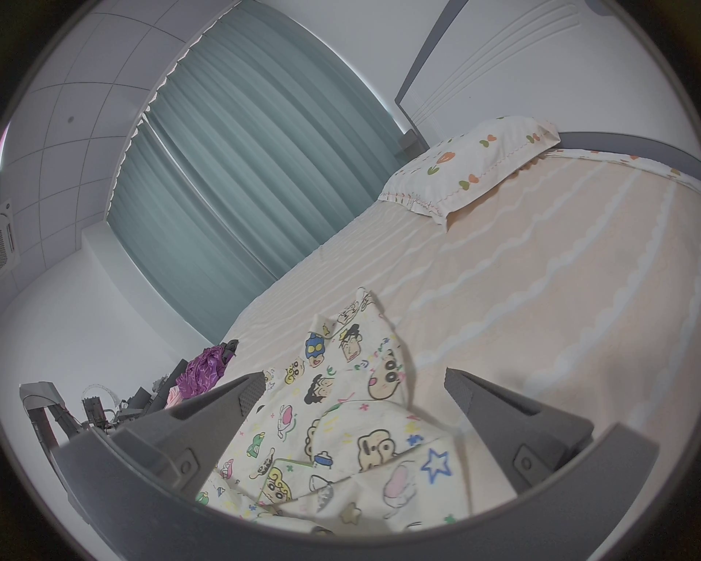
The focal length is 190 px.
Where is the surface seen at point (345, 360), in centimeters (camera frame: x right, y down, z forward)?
(-0.6, 10.6, 24.0)

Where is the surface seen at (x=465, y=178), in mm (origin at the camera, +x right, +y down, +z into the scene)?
(230, -205, 312)

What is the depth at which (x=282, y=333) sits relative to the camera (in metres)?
0.503

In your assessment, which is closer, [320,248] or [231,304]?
[320,248]

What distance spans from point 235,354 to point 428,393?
0.792 metres

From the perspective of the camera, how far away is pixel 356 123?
1176 mm

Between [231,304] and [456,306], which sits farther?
[231,304]

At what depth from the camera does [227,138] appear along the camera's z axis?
115.8 cm

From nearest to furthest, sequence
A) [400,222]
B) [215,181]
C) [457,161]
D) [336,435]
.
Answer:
1. [336,435]
2. [457,161]
3. [400,222]
4. [215,181]

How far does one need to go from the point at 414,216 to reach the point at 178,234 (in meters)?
2.208

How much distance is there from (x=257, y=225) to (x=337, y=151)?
91.1 cm

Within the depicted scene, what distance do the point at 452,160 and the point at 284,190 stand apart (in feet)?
4.521

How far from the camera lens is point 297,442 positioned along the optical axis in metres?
0.172

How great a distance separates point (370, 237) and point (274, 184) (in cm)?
119.0

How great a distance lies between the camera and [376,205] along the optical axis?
0.970 metres

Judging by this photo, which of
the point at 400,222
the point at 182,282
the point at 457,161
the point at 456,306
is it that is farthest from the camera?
the point at 182,282

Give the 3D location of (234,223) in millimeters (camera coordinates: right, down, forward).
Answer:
(-1051, -519, 1510)

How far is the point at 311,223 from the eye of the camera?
4.982 feet

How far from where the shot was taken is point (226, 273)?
1.729 metres

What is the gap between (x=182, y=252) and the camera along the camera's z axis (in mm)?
1581

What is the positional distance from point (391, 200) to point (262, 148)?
1.193 meters

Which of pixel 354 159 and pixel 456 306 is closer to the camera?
pixel 456 306

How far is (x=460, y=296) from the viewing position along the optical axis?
0.204 m
